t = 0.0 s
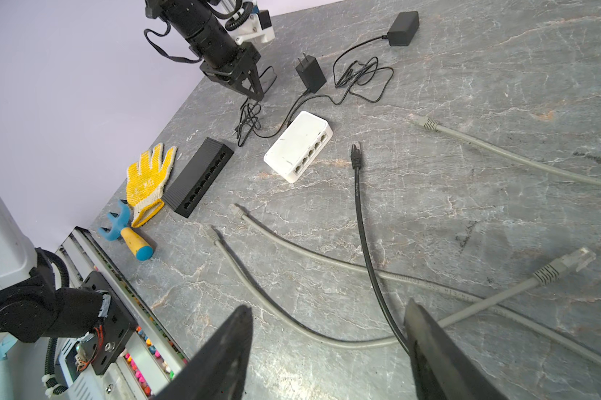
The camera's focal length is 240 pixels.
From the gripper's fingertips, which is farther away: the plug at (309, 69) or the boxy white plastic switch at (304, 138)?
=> The plug.
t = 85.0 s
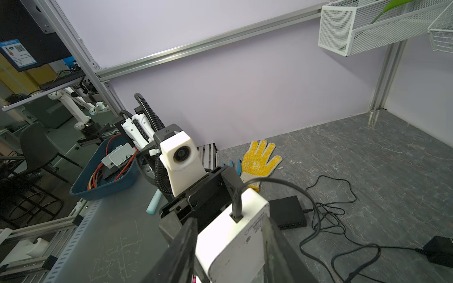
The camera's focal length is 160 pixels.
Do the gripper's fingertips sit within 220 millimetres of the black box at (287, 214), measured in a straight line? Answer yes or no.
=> No.
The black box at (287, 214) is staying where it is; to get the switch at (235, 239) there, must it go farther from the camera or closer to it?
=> Farther.
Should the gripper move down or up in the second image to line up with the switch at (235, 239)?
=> Down.
